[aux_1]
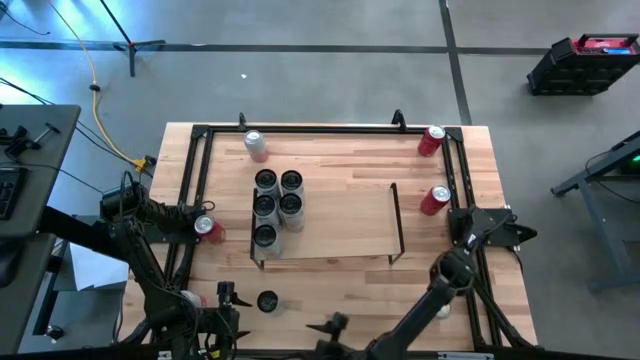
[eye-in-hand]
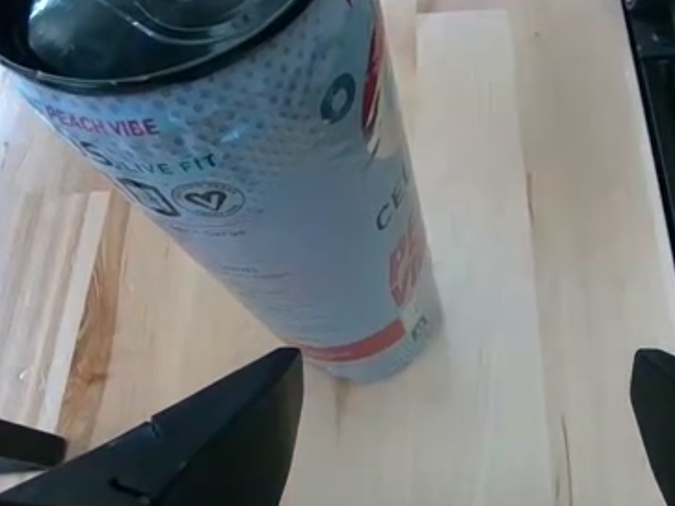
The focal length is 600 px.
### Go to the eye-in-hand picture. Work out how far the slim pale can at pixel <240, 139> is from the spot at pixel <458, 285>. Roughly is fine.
about 15 centimetres

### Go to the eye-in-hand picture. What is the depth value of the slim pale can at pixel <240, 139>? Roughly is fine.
about 9 centimetres

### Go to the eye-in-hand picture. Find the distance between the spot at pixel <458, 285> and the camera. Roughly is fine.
about 22 centimetres

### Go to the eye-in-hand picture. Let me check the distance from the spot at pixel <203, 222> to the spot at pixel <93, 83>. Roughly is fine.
about 3 centimetres

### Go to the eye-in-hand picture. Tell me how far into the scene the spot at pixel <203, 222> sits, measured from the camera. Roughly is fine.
about 11 centimetres

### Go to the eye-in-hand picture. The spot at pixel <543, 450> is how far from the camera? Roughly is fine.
about 19 centimetres

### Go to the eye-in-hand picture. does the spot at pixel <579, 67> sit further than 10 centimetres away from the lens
yes

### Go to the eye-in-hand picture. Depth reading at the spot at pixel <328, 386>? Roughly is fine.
about 22 centimetres

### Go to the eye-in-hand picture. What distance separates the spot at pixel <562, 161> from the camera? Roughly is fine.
about 24 centimetres

